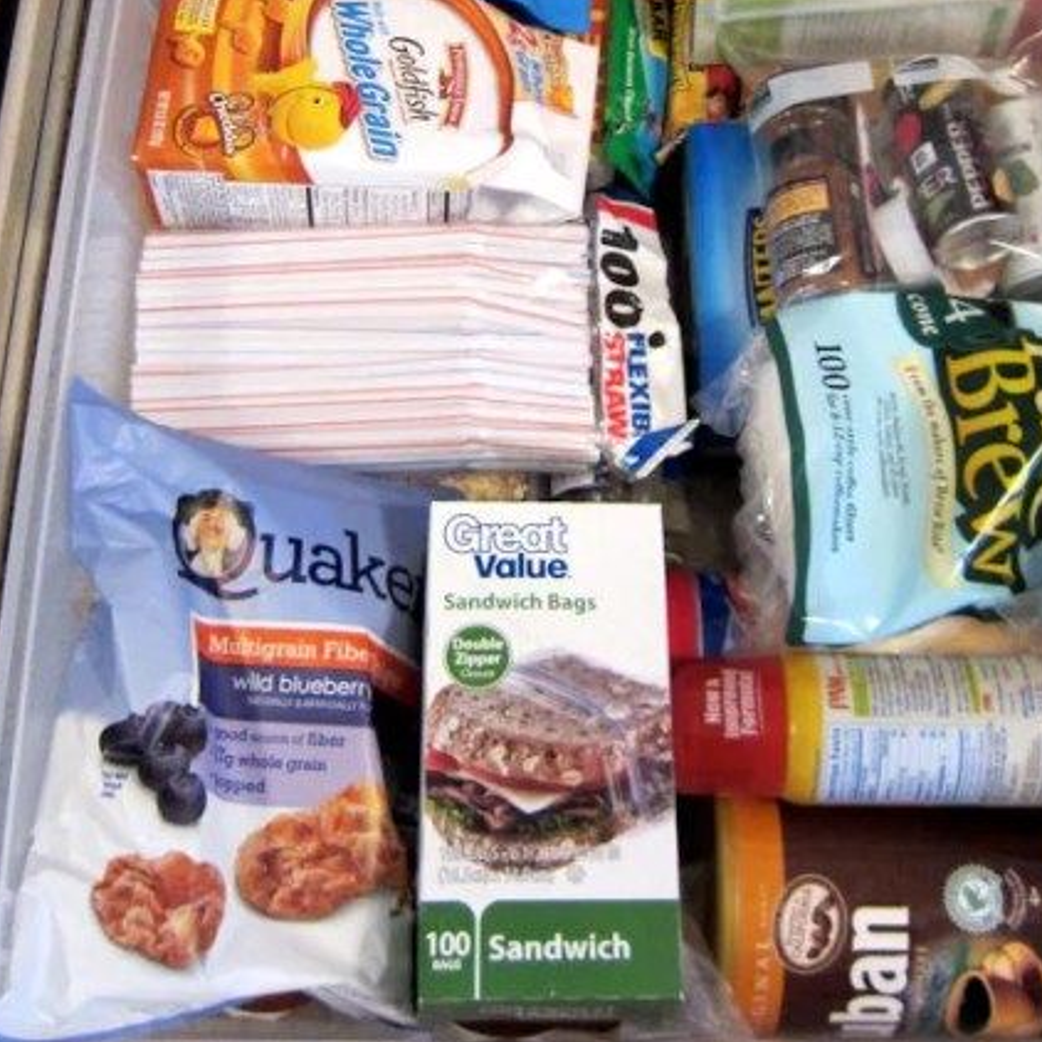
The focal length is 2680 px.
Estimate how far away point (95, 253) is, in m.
1.09
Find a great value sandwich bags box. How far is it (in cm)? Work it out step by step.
Location: (546, 766)
Edges: (546, 504), (546, 1013)
Size in the image = 1013 - 504 = 509 px
Actual size: about 18.1 cm
Distance = focal length * actual size / size in the image = 2680 * 18.1 / 509 = 95.3 cm
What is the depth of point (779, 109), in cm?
114.6
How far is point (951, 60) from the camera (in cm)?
114.6
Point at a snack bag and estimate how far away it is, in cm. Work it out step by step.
Location: (223, 741)
Edges: (188, 1013), (258, 455)
Size in the image = sqrt((258 - 188)^2 + (1013 - 455)^2) = 562 px
Actual size: about 20.4 cm
Distance = focal length * actual size / size in the image = 2680 * 20.4 / 562 = 97.3 cm
